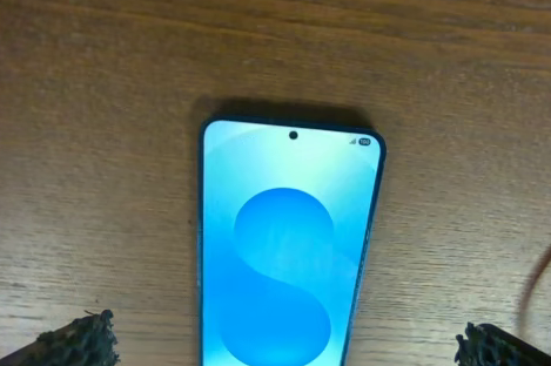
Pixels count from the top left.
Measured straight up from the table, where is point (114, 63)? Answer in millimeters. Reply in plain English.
Point (114, 63) is 0 millimetres above the table.
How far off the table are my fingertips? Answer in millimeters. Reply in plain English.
The tool tip's height over the table is 85 millimetres.
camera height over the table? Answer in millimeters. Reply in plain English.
The lens's height over the table is 160 millimetres.
